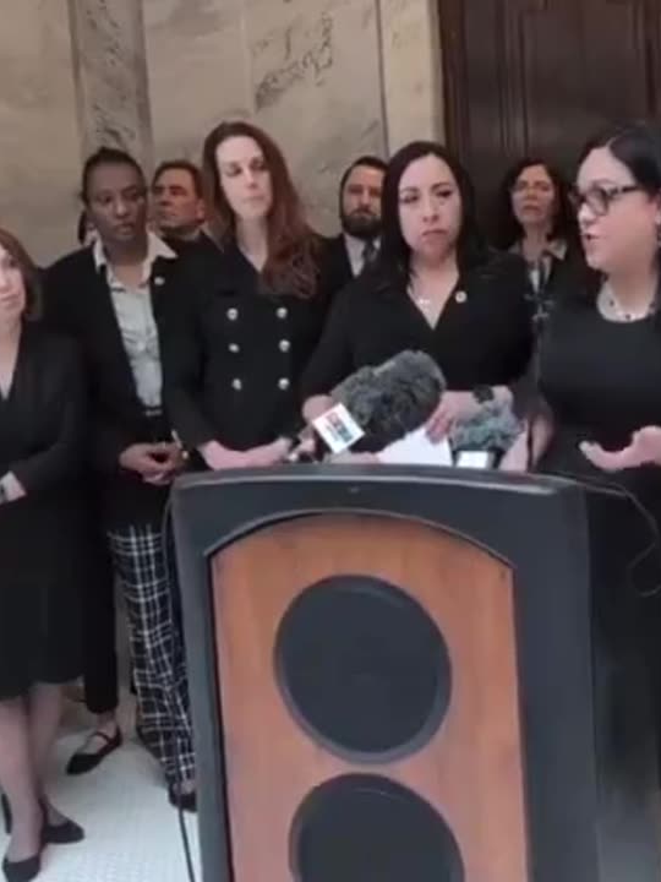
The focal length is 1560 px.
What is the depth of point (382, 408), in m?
2.004
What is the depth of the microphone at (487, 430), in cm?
223.6
